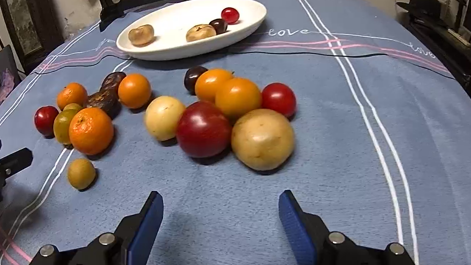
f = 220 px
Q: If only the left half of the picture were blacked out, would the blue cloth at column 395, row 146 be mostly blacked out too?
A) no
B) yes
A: A
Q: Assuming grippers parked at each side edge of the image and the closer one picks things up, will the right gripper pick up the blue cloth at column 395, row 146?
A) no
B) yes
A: B
